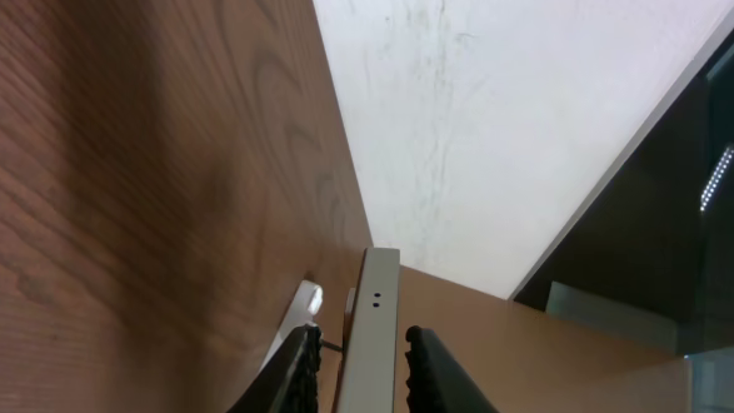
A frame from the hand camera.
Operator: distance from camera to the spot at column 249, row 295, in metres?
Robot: approx. 0.506 meters
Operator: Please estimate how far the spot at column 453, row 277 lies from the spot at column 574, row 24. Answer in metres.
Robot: approx. 0.770 meters
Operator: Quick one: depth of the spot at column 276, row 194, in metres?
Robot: approx. 0.496 meters
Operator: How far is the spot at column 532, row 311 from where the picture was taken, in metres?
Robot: approx. 0.998 meters
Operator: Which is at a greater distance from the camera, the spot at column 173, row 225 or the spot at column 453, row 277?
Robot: the spot at column 453, row 277
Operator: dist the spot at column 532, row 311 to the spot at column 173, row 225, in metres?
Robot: approx. 0.906 meters
